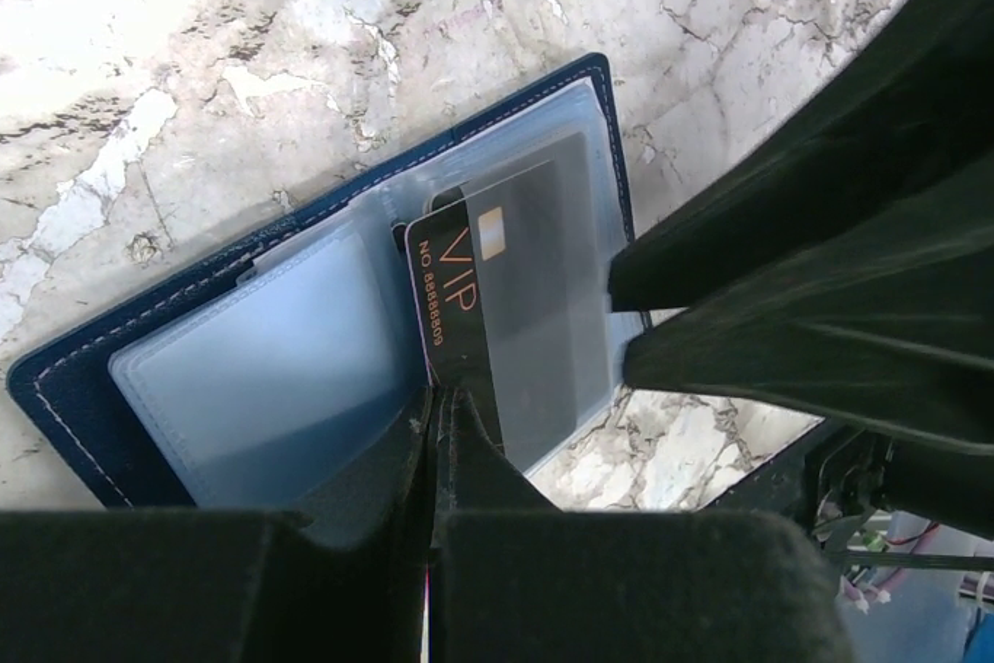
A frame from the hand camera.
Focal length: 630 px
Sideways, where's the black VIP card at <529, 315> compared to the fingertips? Around 24 mm right.
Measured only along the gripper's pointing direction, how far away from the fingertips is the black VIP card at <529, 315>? The black VIP card at <529, 315>: 27 mm.
